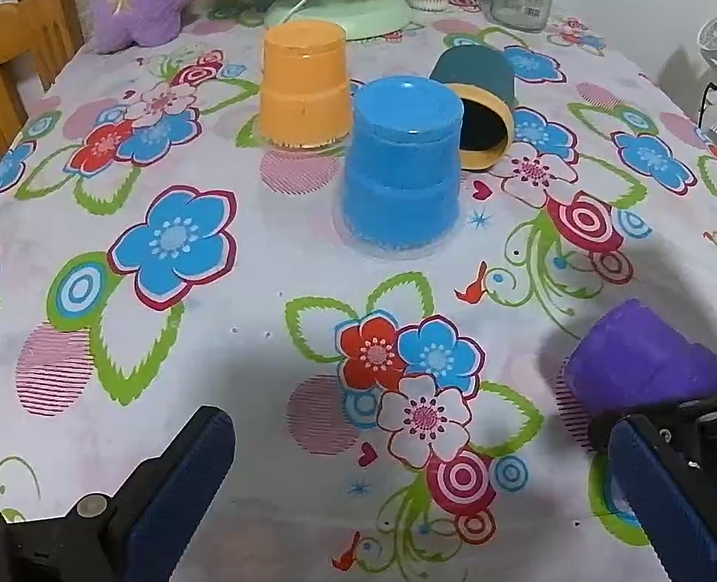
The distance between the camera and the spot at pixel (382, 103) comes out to 0.200 m.
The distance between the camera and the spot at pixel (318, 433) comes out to 0.191 m.
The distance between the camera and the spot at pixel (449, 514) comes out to 0.168 m.
